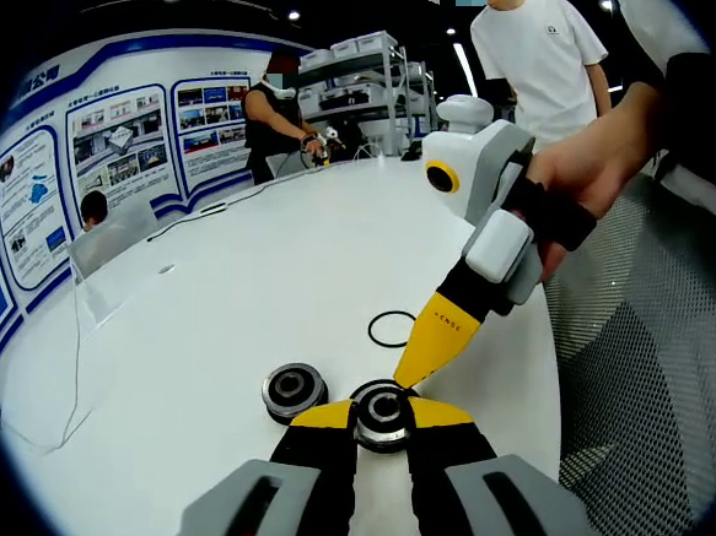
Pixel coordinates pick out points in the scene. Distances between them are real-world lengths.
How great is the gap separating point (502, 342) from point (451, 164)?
141 millimetres

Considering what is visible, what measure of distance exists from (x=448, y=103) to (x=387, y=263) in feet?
0.67

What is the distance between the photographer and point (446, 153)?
0.15m

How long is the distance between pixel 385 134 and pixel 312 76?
3.645ft

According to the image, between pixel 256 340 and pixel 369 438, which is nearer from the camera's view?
pixel 369 438

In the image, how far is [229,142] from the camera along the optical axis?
7.229 feet

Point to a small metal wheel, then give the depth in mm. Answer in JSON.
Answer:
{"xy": [382, 413], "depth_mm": 117}

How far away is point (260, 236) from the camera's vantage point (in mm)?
480

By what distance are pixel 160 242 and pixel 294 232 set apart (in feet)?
1.77

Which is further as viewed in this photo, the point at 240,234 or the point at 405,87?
the point at 405,87

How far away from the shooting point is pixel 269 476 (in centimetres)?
4.8

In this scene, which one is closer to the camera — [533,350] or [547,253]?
[547,253]

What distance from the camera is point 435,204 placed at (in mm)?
519

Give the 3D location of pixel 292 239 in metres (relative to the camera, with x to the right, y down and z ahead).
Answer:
(-0.111, -0.049, 0.433)

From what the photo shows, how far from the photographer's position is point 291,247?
1.327 feet

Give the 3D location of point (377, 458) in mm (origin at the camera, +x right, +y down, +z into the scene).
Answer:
(9, 106, 117)

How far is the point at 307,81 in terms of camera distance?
251.1 centimetres

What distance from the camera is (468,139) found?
13.8cm
